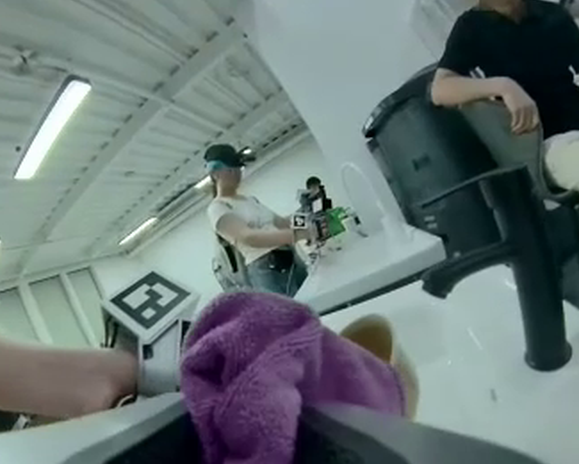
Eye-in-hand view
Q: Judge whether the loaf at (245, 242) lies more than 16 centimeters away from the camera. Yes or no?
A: I can't spot any loaf.
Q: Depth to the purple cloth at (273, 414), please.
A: It's roughly 7 centimeters from the lens.
